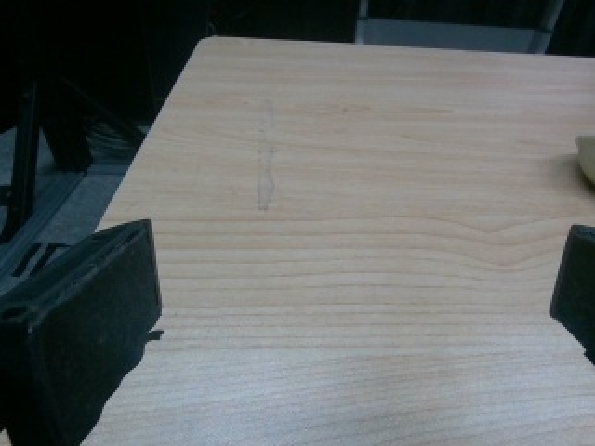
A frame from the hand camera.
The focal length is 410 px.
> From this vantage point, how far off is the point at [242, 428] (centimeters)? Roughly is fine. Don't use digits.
thirteen centimetres
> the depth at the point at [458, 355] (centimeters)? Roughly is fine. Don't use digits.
fifteen centimetres
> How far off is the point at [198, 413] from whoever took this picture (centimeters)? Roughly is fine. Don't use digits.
thirteen centimetres
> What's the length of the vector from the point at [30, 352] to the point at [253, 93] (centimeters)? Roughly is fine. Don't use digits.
thirty-three centimetres
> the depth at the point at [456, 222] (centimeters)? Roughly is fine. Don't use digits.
twenty-two centimetres
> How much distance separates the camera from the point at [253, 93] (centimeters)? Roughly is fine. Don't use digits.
thirty-five centimetres
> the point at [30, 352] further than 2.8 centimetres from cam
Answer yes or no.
yes
